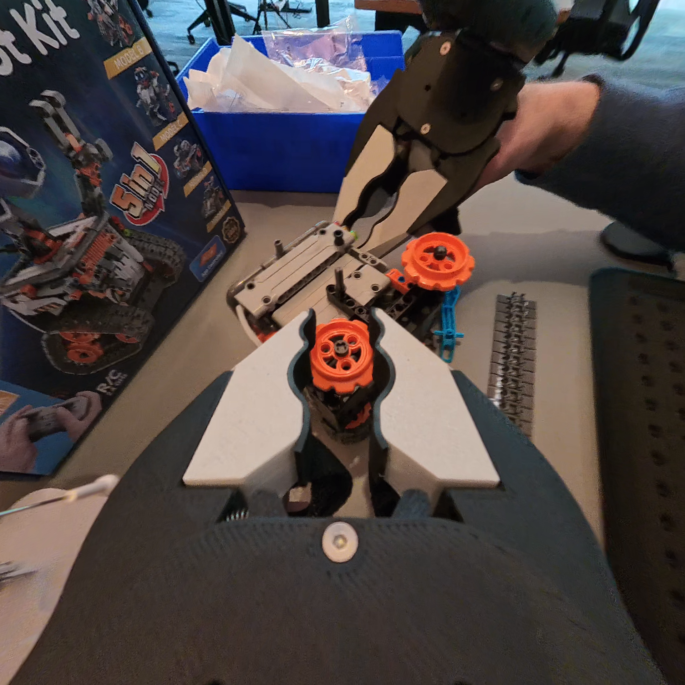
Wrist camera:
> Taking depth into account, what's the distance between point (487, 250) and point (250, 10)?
approx 383.3 cm
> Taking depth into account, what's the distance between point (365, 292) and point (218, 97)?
approx 31.1 cm
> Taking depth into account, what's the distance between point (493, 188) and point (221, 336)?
approx 40.1 cm
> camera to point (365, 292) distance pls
It's 17.7 cm away.
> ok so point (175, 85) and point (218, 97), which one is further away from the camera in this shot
Point (218, 97).
